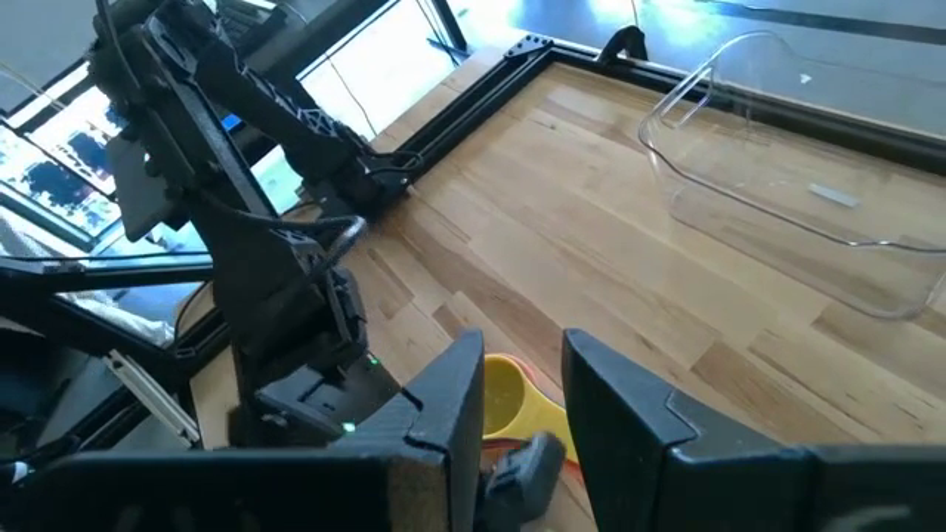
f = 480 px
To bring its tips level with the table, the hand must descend 32.4 centimetres.
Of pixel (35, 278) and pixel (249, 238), pixel (249, 238) is higher.
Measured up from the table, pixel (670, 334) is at 0.0 centimetres.
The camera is 41.8 centimetres above the table.
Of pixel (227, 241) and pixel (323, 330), pixel (227, 241) is higher.
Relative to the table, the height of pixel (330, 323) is 21.7 centimetres.
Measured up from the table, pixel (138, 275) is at 15.7 centimetres.
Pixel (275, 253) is 25.4 centimetres above the table.
